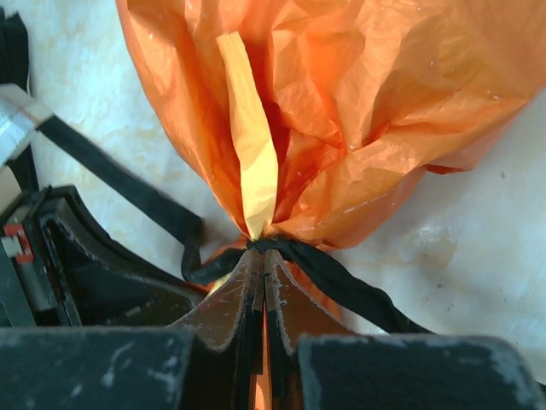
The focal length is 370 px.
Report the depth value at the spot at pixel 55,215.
Approximately 18.4cm

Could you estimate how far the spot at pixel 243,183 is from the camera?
Approximately 16.5cm

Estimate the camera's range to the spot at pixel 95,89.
Approximately 35.7cm

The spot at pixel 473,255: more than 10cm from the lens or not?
Yes

